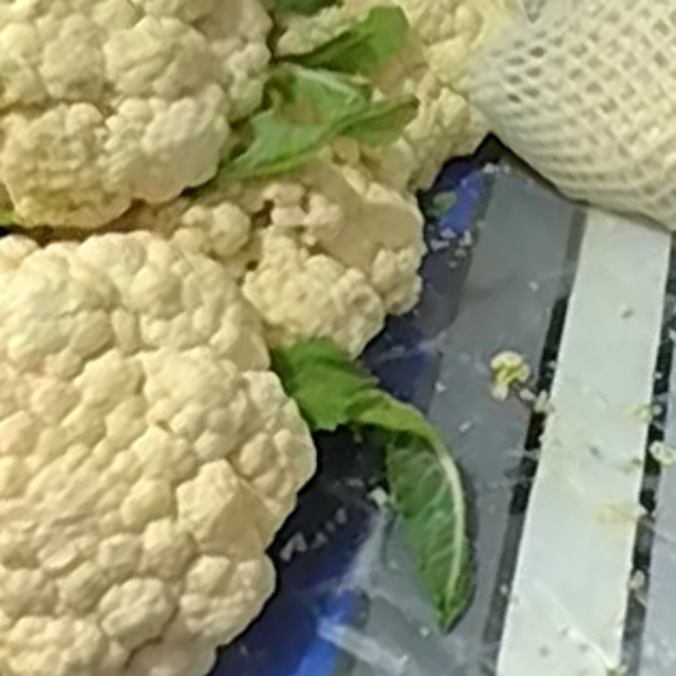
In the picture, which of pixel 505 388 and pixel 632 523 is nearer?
pixel 632 523

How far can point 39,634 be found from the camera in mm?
465

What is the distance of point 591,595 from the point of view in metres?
0.538

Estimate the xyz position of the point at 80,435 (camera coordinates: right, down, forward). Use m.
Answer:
(-0.092, 0.034, 0.466)

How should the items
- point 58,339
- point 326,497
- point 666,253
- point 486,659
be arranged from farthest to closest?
point 666,253
point 326,497
point 486,659
point 58,339

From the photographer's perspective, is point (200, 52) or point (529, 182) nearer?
point (200, 52)

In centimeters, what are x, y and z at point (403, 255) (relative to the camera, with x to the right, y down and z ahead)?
(3.1, -4.0, 61.2)

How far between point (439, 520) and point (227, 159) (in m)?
0.181

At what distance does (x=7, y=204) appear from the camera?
517 millimetres

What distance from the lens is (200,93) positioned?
1.721 ft

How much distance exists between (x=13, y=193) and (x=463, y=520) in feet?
0.762

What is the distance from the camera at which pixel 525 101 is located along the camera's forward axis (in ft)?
2.191

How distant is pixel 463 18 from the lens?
695 millimetres

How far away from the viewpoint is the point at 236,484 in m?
0.483

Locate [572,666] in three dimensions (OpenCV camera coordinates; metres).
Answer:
(0.094, 0.132, 0.518)

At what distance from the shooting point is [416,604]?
0.541 metres

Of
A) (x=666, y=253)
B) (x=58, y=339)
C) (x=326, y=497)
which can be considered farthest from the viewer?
(x=666, y=253)

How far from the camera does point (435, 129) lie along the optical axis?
0.698m

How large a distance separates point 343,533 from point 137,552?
0.437 feet

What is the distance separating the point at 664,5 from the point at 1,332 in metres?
0.370

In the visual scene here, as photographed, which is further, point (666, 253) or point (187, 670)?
point (666, 253)

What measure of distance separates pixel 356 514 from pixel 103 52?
232 millimetres

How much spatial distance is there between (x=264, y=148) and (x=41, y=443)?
0.525ft
